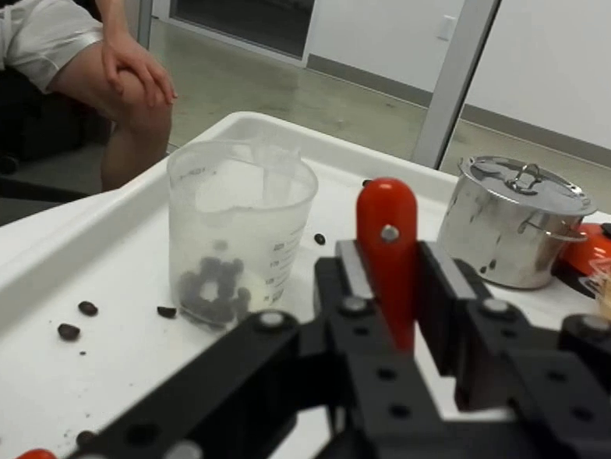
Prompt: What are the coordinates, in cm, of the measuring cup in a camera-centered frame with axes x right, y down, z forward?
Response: (-2.4, -2.1, 35.2)

